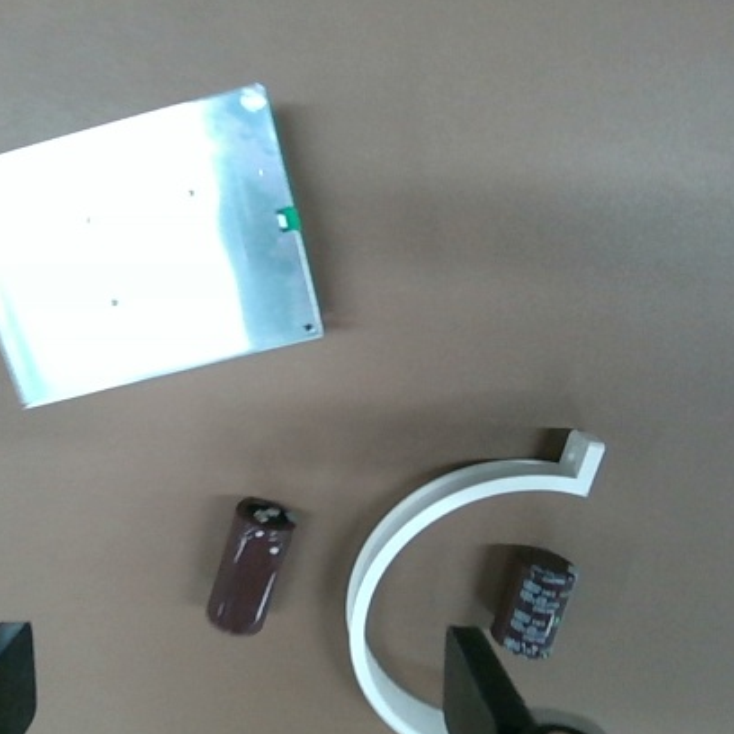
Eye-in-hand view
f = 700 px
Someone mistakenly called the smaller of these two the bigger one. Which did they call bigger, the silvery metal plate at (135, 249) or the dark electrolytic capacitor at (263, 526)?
the dark electrolytic capacitor

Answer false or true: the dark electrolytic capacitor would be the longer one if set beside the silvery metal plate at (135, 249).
false

